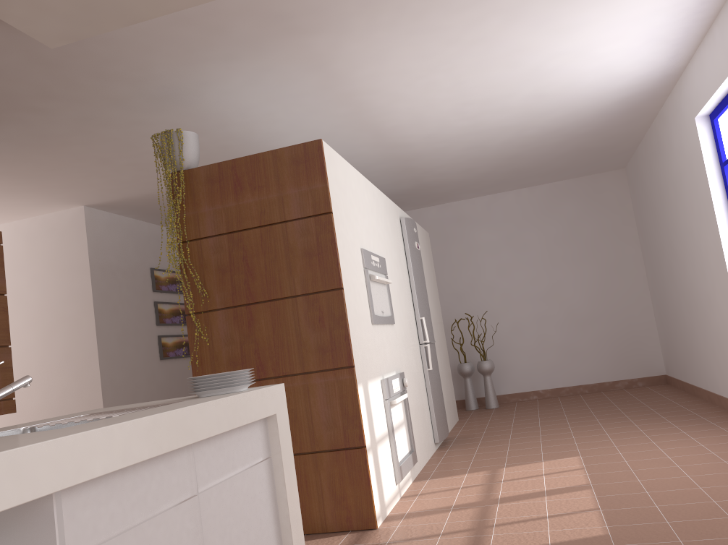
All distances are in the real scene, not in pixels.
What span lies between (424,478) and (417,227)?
2726 millimetres

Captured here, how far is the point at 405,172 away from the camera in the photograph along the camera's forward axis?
20.4 feet

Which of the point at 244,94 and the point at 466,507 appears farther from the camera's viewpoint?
the point at 244,94

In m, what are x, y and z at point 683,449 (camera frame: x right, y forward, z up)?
(1.93, 3.88, -1.07)

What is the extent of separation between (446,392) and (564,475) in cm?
255

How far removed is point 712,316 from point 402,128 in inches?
110

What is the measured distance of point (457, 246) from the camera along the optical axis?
7875 millimetres

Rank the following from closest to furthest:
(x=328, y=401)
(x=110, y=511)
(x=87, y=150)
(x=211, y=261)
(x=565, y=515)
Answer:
1. (x=110, y=511)
2. (x=565, y=515)
3. (x=328, y=401)
4. (x=211, y=261)
5. (x=87, y=150)

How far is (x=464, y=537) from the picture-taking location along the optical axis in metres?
2.82

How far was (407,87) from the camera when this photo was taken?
13.6 feet

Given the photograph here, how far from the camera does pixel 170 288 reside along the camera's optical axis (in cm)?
689

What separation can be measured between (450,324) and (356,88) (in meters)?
4.33

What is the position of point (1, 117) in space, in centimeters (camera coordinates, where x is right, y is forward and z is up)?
(-209, 371, 90)

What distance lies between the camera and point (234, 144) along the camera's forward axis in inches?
186

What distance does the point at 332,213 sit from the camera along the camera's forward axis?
3.34 m

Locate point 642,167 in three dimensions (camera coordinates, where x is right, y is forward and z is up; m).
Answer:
(2.83, 6.52, 1.07)

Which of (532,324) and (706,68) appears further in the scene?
(532,324)

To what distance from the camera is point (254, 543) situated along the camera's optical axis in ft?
6.71

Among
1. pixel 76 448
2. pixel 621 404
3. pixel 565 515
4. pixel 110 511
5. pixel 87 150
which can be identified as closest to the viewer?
pixel 76 448

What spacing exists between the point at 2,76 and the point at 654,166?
5.30 metres

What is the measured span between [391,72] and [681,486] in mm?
2743

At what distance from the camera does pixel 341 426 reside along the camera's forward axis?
323 centimetres

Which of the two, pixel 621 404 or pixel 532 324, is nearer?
pixel 621 404
